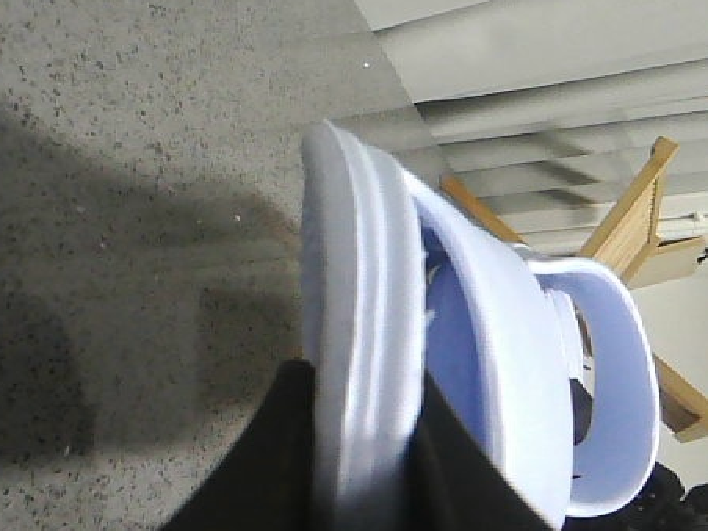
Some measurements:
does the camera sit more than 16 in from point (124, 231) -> No.
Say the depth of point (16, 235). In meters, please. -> Approximately 0.241 m.
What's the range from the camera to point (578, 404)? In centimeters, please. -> Maybe 38.3 cm.
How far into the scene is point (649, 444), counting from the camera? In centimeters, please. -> I'd say 35.2 cm.
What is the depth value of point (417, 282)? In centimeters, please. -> Close to 10.1 cm.
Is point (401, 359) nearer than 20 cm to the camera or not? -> Yes.
